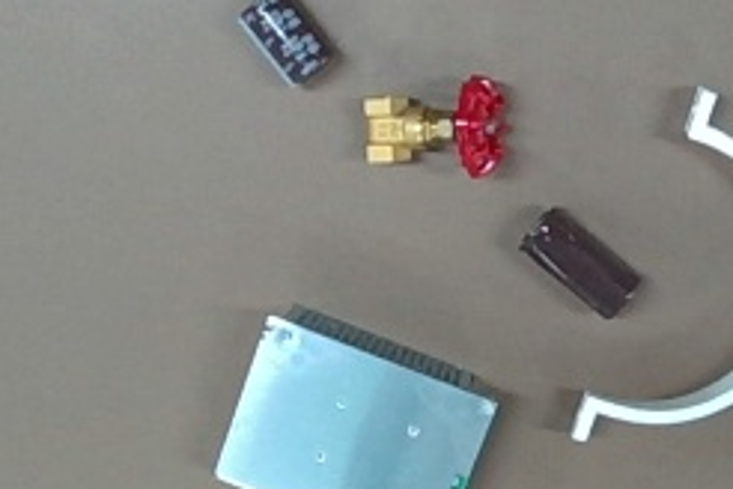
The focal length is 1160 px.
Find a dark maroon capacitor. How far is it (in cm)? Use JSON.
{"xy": [558, 243], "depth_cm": 60.8}
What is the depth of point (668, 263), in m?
0.63
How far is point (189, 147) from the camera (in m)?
0.64
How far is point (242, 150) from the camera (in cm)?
63.8
